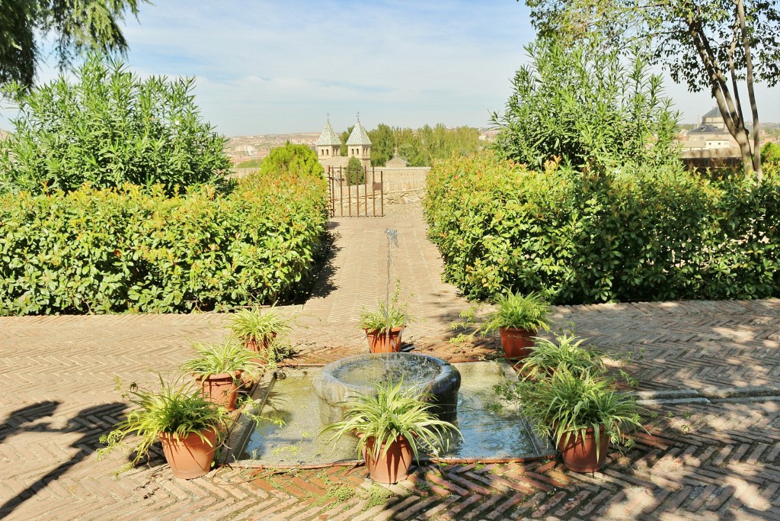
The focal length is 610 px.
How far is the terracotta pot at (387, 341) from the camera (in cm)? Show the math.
Endpoints: (365, 330), (404, 328)
Real span ≈ 40.8 cm
Apparent span = √((404 − 365)² + (330 − 328)²) = 39 px
Distance = focal length × real span ÷ apparent span = 610 × 40.8 ÷ 39 = 638.2 cm
